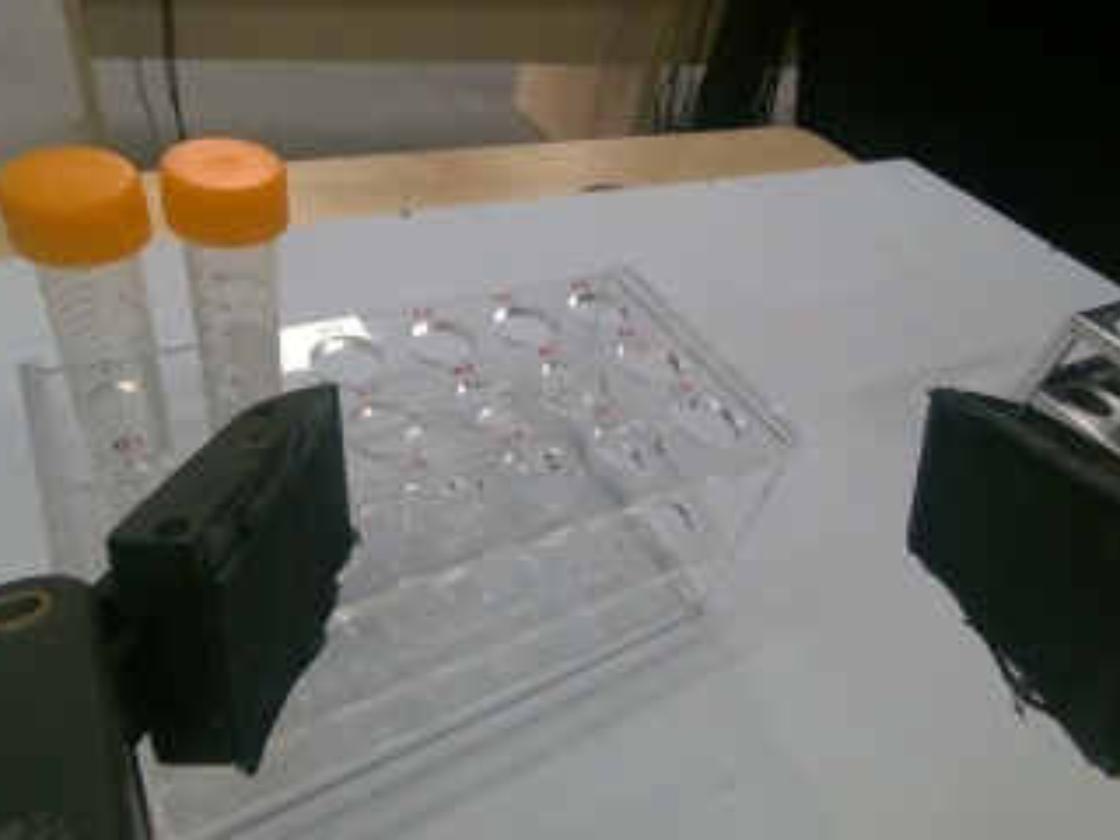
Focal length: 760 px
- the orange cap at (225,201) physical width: 2.0 centimeters.
